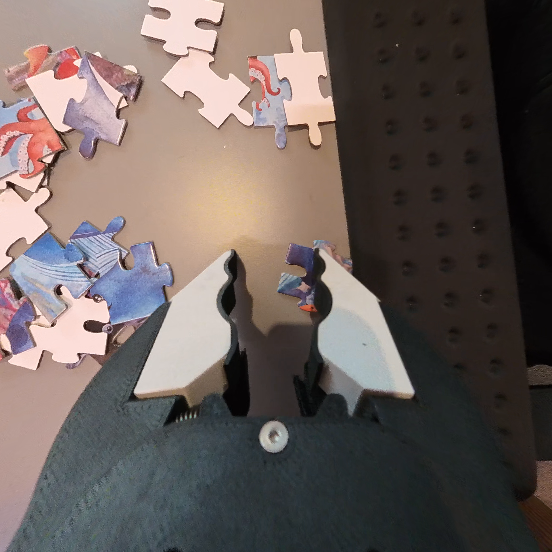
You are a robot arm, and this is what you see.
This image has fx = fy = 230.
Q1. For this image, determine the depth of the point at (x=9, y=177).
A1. roughly 14.4 centimeters

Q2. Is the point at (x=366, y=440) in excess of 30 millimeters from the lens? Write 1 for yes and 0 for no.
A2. 1

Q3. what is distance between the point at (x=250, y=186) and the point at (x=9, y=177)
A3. roughly 14.8 centimeters

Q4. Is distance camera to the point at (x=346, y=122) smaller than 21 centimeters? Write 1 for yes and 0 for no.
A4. 1

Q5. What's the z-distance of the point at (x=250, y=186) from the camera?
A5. roughly 15.5 centimeters

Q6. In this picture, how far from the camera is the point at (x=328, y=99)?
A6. roughly 15.7 centimeters

